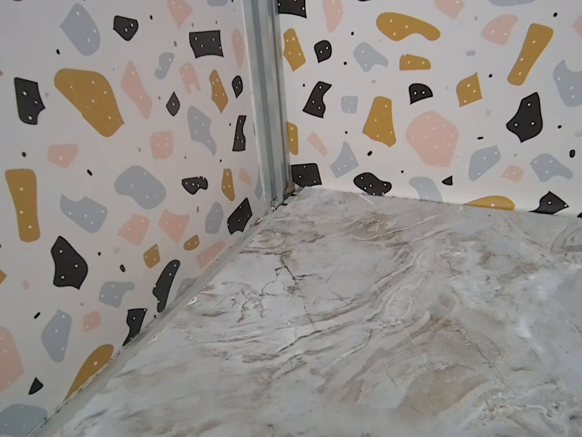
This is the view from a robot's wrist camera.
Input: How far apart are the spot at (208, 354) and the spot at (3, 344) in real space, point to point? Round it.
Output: It's about 15 centimeters.
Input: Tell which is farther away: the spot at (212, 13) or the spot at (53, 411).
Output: The spot at (212, 13), by depth.
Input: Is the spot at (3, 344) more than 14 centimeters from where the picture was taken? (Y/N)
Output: Y
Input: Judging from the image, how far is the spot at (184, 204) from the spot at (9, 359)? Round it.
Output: They're about 22 centimeters apart.
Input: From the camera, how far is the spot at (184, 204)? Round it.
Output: Around 45 centimeters.
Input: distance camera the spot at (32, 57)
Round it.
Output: Its depth is about 30 centimeters.
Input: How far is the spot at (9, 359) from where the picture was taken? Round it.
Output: It's about 29 centimeters away.
